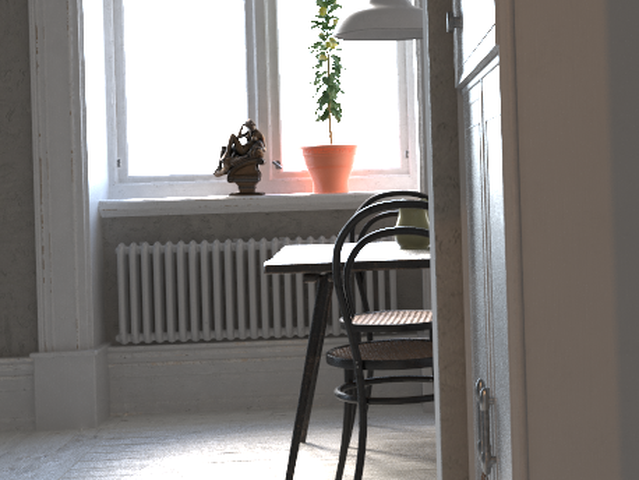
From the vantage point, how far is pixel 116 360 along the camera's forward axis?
538cm

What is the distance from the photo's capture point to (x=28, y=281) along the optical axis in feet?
17.1

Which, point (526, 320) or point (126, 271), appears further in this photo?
point (126, 271)

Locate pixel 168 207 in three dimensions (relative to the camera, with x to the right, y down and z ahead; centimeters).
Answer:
(-63, -14, 532)

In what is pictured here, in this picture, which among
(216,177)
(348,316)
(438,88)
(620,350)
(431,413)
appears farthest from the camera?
(216,177)

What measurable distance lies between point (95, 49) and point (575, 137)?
4.46 metres

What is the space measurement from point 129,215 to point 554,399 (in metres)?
4.40

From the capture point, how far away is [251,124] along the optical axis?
5.36 meters

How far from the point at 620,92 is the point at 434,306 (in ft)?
2.51

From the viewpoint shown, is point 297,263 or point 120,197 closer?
point 297,263

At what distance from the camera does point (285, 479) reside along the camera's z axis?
3.88 meters

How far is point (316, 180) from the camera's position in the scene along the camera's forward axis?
210 inches

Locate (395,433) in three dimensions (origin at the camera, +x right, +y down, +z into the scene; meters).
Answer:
(0.29, 0.73, 4.74)

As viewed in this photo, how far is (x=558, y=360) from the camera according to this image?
3.56 ft

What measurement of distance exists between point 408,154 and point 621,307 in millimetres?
4414

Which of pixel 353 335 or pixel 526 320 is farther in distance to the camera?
pixel 353 335

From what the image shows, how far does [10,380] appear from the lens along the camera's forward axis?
5.20 m

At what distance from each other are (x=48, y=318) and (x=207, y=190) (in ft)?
2.84

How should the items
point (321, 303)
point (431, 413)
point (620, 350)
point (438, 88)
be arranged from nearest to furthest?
point (620, 350) → point (438, 88) → point (321, 303) → point (431, 413)

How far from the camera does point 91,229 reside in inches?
204

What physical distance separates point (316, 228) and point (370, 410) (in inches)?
31.7

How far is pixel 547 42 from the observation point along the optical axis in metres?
1.07

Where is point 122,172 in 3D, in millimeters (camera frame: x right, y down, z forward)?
(-858, -301, 5551)
